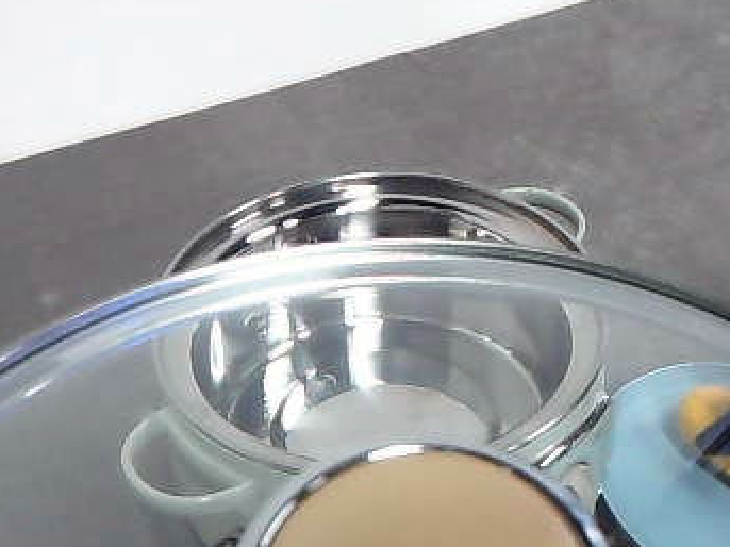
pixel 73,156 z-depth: 89.5cm
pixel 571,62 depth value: 96.3cm
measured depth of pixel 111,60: 88.0cm
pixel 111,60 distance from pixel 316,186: 37.7cm
